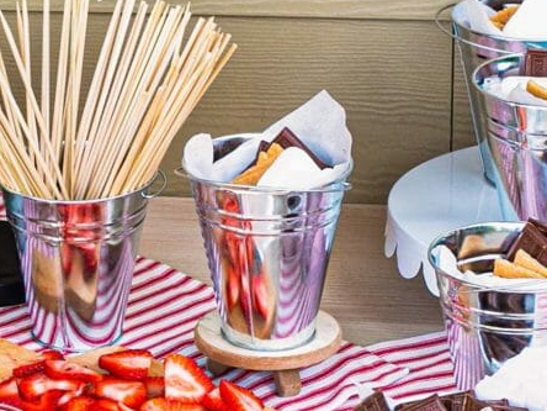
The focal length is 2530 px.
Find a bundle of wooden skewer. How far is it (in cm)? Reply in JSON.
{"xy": [58, 100], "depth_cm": 201.9}
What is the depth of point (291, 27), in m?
2.325
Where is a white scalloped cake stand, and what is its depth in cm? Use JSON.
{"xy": [439, 207], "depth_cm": 214.0}
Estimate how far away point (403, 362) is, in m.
2.023
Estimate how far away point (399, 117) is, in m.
2.352
